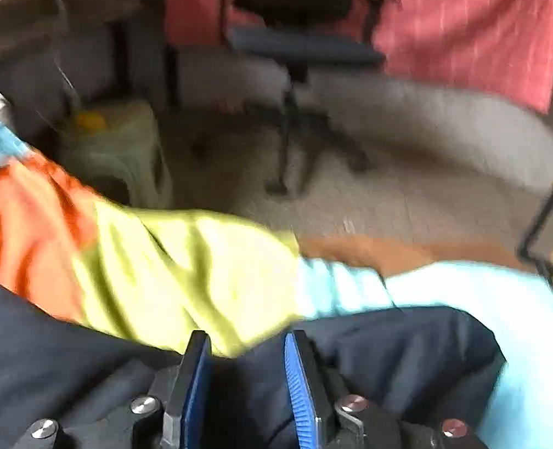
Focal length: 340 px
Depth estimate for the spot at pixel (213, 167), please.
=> 1.22 meters.
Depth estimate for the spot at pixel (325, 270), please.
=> 0.27 meters.
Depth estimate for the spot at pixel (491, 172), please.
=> 1.53 meters.
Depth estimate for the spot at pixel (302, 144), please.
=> 1.42 meters.
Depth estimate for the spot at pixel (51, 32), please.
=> 0.63 meters.
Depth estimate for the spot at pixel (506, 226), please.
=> 1.21 meters.
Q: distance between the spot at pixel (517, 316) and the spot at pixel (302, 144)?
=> 1.26 meters.
